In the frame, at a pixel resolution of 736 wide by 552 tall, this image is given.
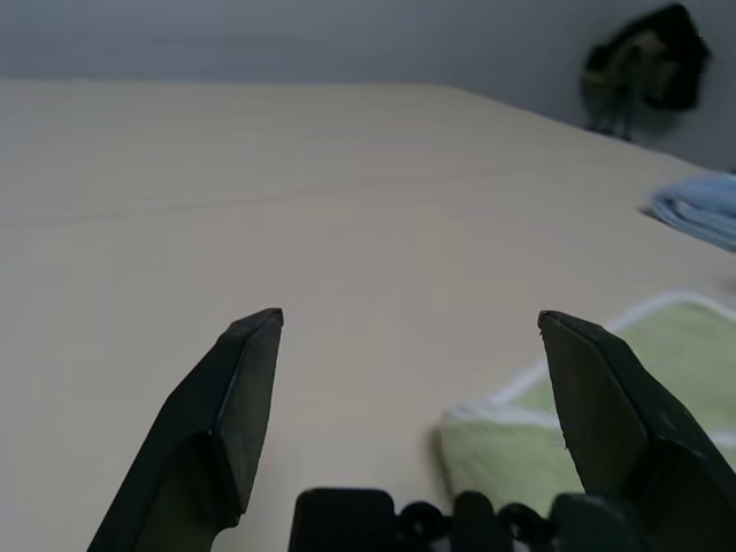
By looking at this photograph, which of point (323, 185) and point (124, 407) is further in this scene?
point (323, 185)

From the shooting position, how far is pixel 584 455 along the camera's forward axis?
0.299ft

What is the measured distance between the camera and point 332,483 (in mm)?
174

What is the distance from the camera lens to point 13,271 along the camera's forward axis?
0.899 feet

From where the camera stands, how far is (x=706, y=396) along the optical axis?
0.228 m

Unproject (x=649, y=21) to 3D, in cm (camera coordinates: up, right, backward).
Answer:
(84.3, 92.1, -147.1)

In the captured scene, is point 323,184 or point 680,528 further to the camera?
point 323,184

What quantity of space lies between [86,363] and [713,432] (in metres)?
0.298

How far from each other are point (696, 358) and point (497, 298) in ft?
0.374

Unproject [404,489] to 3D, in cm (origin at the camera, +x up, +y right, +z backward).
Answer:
(-8.1, 1.4, -17.4)

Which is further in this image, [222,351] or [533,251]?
[533,251]

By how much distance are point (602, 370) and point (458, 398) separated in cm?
13.3

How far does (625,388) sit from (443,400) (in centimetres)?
13.8

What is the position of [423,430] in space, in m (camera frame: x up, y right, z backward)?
(-0.066, 0.024, -0.197)

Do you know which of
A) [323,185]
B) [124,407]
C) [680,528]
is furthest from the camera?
[323,185]

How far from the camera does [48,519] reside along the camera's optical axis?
15.9 cm

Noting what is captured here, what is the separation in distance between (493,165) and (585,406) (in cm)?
45.0

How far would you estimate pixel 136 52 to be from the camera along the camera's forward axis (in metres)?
0.699

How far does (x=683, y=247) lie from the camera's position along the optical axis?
37.1 centimetres

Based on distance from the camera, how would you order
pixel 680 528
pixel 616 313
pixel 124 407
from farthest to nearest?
pixel 616 313
pixel 124 407
pixel 680 528

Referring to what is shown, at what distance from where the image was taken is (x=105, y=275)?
278 mm

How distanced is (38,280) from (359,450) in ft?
0.728

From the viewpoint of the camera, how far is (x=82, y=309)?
251 millimetres
